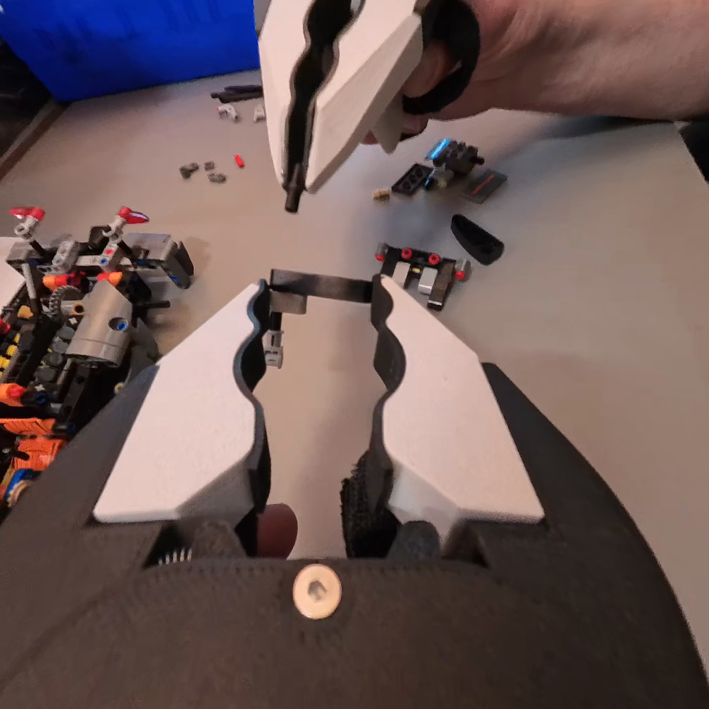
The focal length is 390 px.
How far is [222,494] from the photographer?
67 millimetres

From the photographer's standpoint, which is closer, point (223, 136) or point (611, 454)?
point (611, 454)

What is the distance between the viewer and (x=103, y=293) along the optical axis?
0.191 metres

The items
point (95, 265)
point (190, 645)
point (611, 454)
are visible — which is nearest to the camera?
point (190, 645)

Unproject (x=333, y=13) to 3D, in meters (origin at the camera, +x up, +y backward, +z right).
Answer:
(0.134, -0.140, -0.009)

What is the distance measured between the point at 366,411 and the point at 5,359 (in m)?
0.199

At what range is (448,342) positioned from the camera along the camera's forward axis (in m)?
0.103

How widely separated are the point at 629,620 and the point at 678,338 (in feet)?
0.651

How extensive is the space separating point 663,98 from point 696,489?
248mm

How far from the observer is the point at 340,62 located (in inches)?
4.74

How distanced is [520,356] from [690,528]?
0.089 m

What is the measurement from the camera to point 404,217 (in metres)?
0.265

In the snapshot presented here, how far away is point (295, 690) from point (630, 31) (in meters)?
0.329

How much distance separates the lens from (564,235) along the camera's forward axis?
0.244 metres

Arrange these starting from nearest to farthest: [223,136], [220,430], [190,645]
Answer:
[190,645] < [220,430] < [223,136]

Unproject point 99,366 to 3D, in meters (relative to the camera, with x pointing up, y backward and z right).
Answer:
(-0.005, -0.185, -0.130)

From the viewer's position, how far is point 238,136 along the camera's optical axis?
33.5cm

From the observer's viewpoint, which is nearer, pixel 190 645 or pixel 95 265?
pixel 190 645

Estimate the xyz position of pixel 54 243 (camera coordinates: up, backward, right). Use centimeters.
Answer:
(7.5, -23.7, -20.3)

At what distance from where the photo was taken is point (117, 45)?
0.359 meters

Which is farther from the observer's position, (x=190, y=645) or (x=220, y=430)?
(x=220, y=430)

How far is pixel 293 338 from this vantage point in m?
0.225

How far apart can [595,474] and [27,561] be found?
91 millimetres
